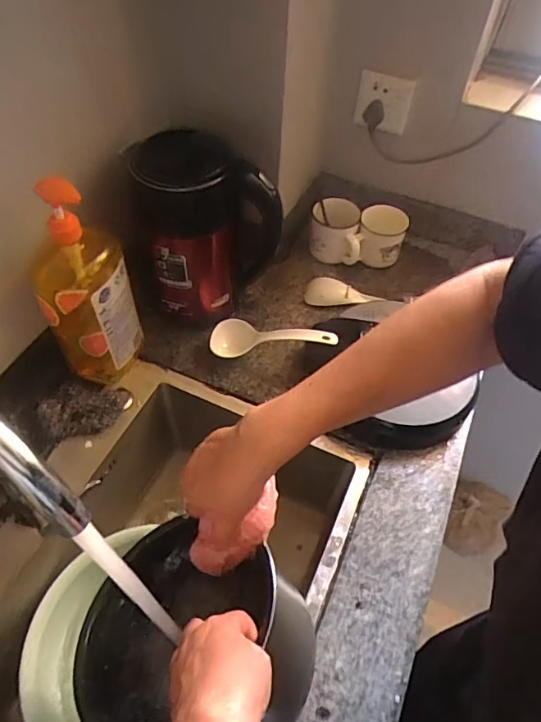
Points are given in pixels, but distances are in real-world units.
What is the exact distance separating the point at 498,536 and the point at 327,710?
1.140 metres

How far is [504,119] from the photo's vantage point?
0.775m

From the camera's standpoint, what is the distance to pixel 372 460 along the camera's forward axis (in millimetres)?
678

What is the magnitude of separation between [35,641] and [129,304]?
1.439ft

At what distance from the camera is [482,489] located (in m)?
1.461

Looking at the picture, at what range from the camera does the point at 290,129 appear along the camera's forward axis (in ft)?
3.472

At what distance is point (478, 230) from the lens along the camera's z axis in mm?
934

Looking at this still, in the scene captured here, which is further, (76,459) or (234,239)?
(234,239)

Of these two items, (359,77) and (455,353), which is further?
(359,77)

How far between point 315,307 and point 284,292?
0.060 m

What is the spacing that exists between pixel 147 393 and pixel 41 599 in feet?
0.992

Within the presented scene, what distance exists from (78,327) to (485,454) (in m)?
1.223

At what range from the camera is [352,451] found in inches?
26.71

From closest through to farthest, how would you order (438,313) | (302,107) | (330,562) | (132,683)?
(438,313) < (132,683) < (330,562) < (302,107)

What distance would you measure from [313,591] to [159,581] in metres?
0.177

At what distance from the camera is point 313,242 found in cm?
88.6

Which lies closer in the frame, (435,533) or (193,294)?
(435,533)

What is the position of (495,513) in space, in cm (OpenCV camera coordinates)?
(65.4, 44.2, 145.5)

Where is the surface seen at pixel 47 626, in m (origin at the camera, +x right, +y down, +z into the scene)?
(-0.279, 0.331, 0.624)

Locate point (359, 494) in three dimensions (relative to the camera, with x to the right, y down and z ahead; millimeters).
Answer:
(116, 174, 654)

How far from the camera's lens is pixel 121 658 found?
0.516m

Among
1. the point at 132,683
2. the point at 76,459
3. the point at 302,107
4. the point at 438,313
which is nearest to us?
the point at 438,313

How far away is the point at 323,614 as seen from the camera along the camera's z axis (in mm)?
562
